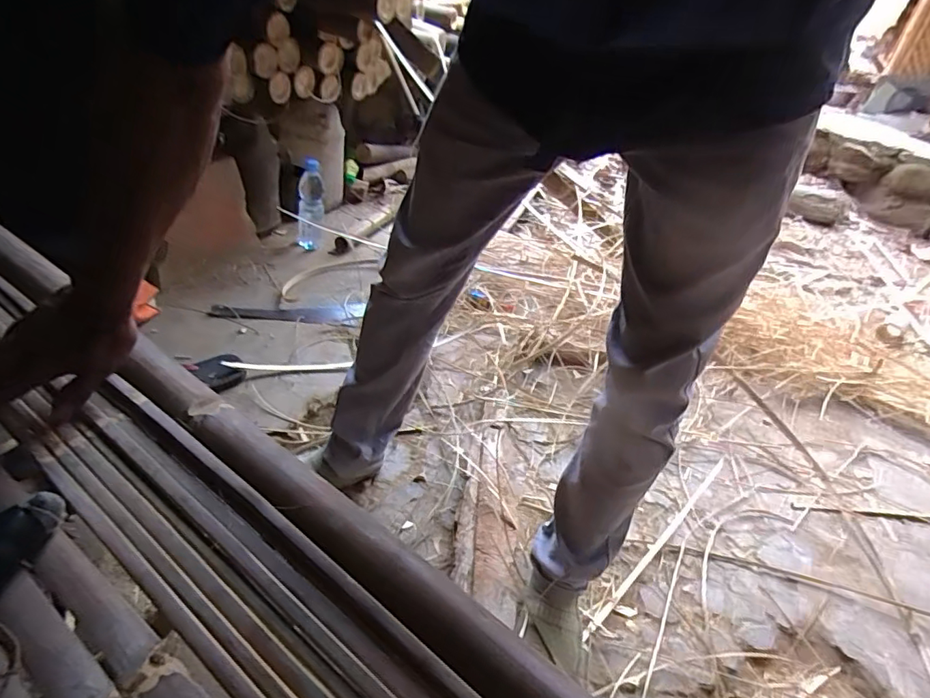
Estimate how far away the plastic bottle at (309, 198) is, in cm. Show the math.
Edge pixels: (311, 158), (310, 250)
Actual size ≈ 23.9 cm
Apparent size = √((311 - 310)² + (250 - 158)²) = 92 px
Focal length ≈ 530 px
Distance = focal length × actual size / apparent size = 530 × 23.9 / 92 = 137.7 cm
